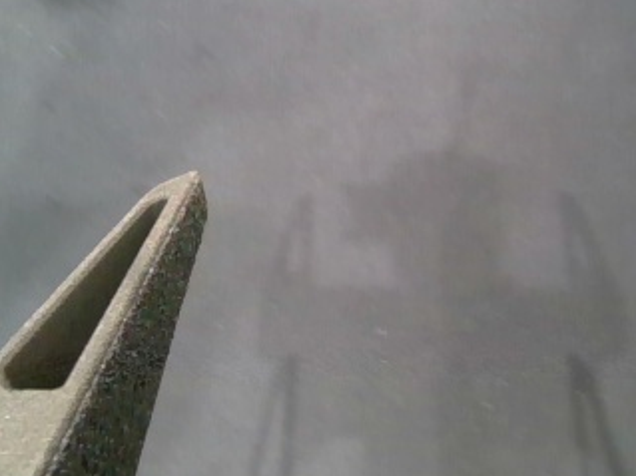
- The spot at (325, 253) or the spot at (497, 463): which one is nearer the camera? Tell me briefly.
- Should be the spot at (497, 463).
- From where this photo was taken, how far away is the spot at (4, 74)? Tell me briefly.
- Somewhere near 28.7 cm.
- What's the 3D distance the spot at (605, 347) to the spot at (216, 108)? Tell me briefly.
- roughly 17.6 cm
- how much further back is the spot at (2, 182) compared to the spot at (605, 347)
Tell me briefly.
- The spot at (2, 182) is farther by 4.9 cm.
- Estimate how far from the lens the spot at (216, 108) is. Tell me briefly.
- The spot at (216, 108) sits about 26.9 cm away.
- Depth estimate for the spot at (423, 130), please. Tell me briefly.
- The depth is 25.6 cm.
